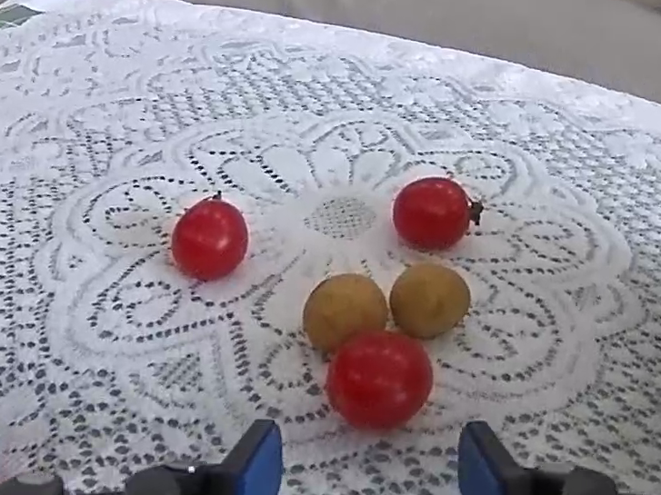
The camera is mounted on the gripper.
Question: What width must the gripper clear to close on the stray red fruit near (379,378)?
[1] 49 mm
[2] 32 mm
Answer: [2]

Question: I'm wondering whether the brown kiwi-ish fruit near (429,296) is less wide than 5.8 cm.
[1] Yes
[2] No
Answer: [1]

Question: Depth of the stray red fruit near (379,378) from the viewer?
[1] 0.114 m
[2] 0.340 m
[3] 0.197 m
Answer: [3]

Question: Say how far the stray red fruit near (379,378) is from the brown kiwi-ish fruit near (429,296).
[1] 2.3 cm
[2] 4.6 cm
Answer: [2]

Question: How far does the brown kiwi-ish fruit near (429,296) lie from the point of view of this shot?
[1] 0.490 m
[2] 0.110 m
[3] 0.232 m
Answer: [3]

